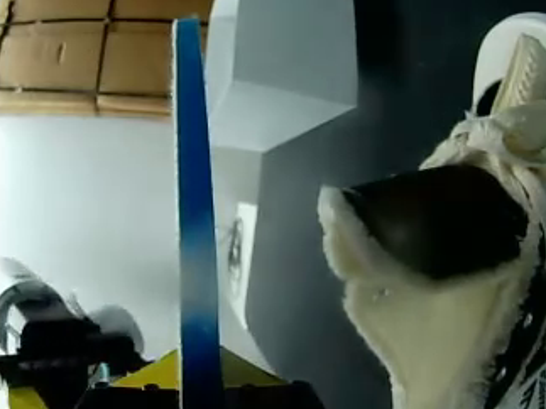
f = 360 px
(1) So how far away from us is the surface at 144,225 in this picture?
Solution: ~1.439m
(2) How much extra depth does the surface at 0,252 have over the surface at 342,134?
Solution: ~0.832m
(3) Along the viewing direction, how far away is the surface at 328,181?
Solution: ~0.435m
